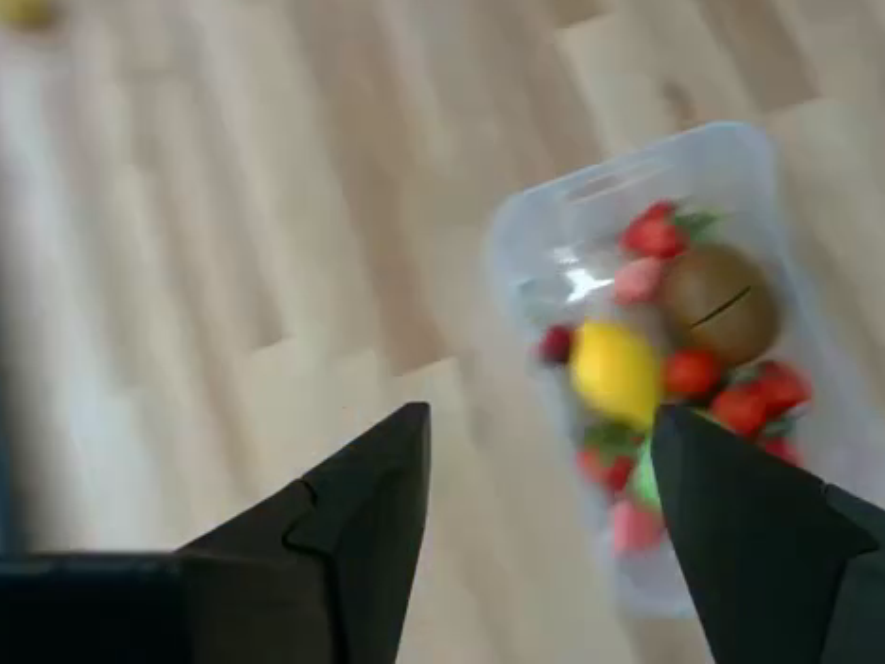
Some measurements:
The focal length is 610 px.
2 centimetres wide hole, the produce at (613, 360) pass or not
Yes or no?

No

